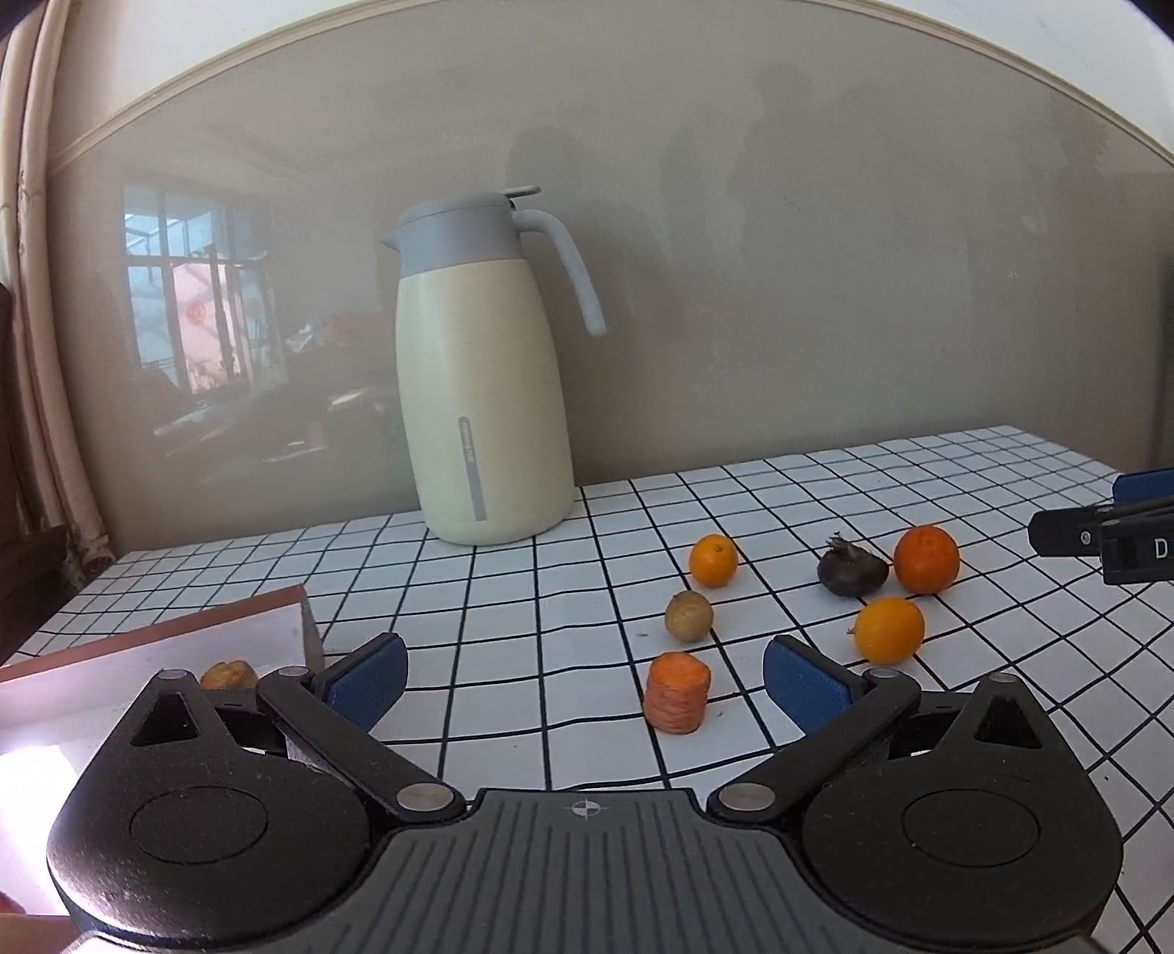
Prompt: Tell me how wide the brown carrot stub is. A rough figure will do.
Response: 27 millimetres

